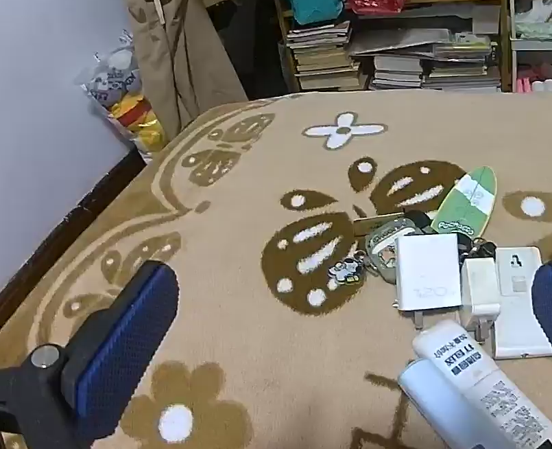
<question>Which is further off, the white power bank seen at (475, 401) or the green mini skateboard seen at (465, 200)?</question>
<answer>green mini skateboard</answer>
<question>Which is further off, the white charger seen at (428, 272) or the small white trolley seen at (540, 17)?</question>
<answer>small white trolley</answer>
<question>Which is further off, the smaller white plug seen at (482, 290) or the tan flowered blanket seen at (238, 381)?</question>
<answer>tan flowered blanket</answer>
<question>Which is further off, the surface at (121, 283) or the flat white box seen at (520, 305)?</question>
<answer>surface at (121, 283)</answer>
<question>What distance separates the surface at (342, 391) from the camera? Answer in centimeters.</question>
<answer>31.6</answer>
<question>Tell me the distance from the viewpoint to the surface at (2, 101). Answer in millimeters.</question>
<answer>1013</answer>
